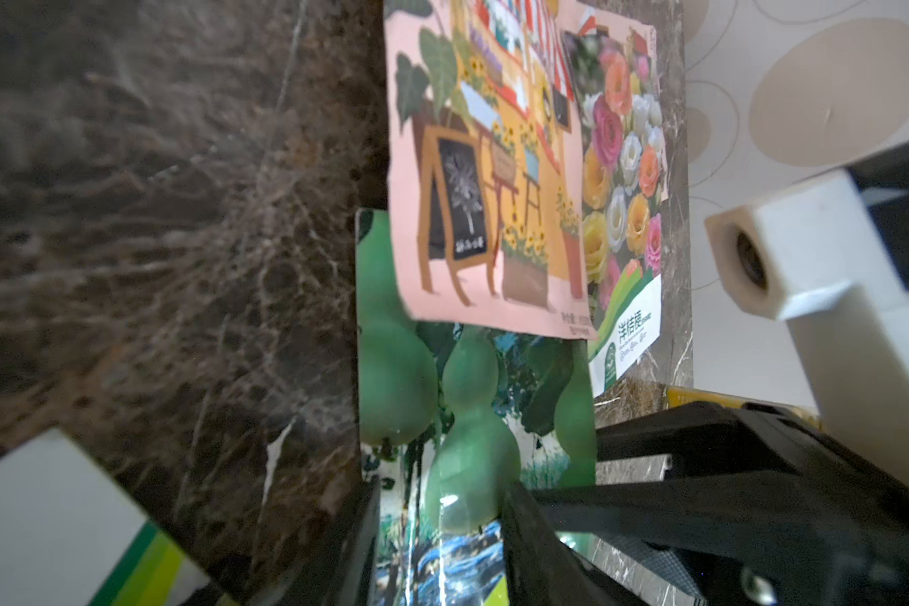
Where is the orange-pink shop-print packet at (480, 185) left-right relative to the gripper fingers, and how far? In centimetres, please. Right 1.3 centimeters
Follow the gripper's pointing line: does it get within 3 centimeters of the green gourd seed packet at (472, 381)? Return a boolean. True
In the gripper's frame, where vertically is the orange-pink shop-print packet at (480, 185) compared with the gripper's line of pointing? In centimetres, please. Up 7.2 centimeters
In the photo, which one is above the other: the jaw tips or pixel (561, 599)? The jaw tips
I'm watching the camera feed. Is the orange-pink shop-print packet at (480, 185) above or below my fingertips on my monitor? Above
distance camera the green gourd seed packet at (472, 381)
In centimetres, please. 11.4 centimeters
